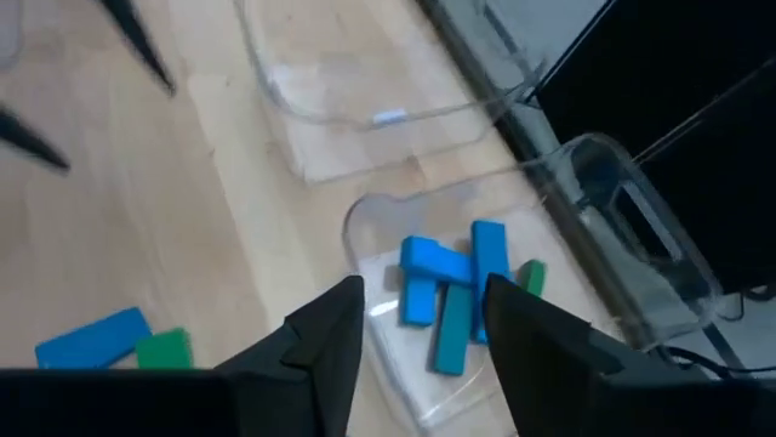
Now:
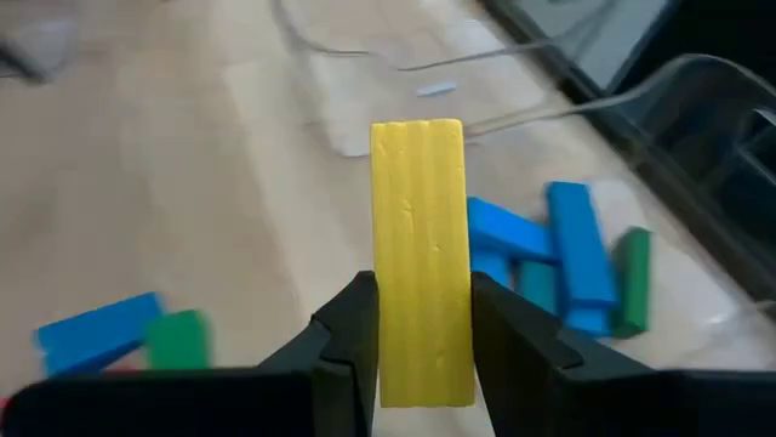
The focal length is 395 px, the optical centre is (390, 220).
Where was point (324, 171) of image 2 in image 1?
[286, 194]
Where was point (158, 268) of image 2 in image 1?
[137, 285]
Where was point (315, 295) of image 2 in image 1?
[279, 306]
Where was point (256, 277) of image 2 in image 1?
[228, 293]
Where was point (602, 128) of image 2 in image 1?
[522, 164]
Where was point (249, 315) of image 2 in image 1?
[222, 327]
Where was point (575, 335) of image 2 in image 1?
on the gripper
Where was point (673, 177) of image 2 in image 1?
[570, 214]
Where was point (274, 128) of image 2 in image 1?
[240, 147]
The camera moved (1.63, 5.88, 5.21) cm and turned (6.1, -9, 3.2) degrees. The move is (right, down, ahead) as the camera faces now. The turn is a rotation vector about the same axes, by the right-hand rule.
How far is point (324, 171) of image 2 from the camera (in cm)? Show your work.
Same point in image 1: (286, 194)
Lens distortion: small
Without the rotation = (286, 194) rotated by (-6.1, 9, -3.2) degrees = (350, 240)
Disparity in y = 240 − 171 = 69 px
Pixels from centre = 240 − 220 = 20 px
Depth = (focal length × move down − pixels from centre × move ahead) / disparity = (395 × 5.88 − 20 × 5.21) / 69 = (2322.6 − 104.2) / 69 = 2218.4 / 69 = 32.2 cm
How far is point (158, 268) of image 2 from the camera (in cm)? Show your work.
Same point in image 1: (137, 285)
Lens distortion: small
Without the rotation = (137, 285) rotated by (-6.1, 9, -3.2) degrees = (217, 334)
Disparity in y = 334 − 268 = 66 px
Pixels from centre = 334 − 220 = 114 px
Depth = (focal length × move down − pixels from centre × move ahead) / disparity = (395 × 5.88 − 114 × 5.21) / 66 = (2322.6 − 593.94) / 66 = 1728.66 / 66 = 26.2 cm
